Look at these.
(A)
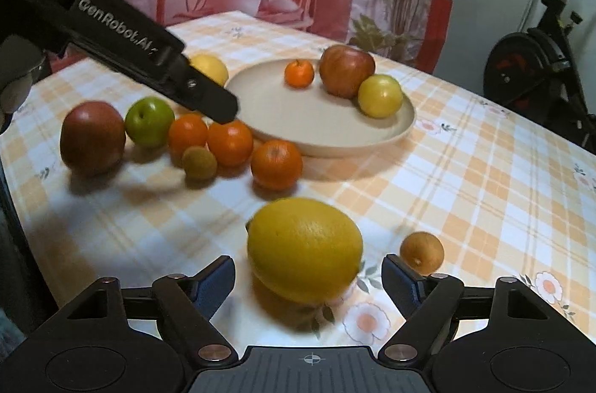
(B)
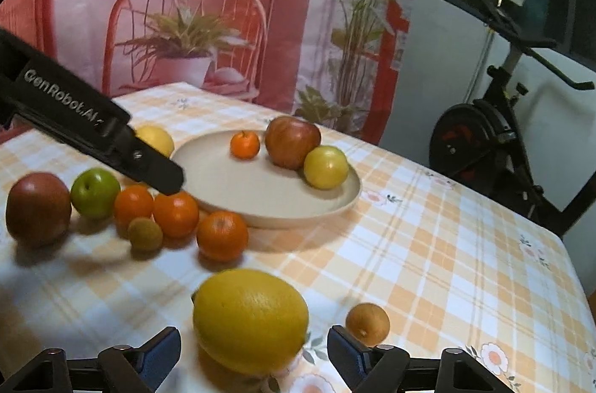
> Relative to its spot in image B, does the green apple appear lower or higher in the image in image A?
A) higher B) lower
A
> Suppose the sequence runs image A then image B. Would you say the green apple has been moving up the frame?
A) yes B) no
B
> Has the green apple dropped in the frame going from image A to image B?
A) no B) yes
B
